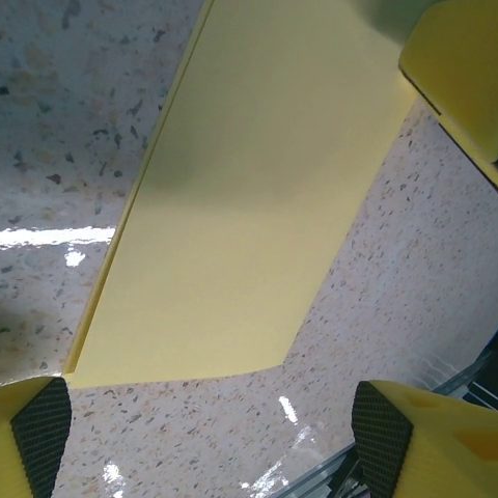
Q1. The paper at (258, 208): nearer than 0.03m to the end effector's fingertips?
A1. no

